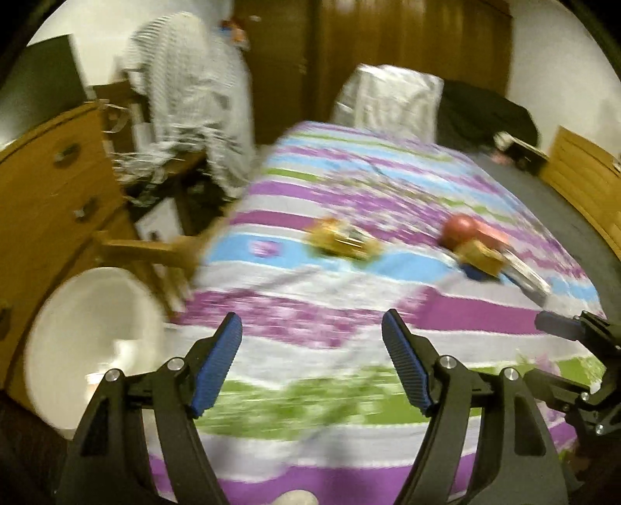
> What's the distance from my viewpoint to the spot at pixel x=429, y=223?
0.451 m.
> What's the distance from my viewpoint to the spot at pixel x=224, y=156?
1.192 m.
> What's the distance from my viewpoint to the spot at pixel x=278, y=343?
0.227 m.
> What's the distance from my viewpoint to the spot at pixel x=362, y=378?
0.198 m.
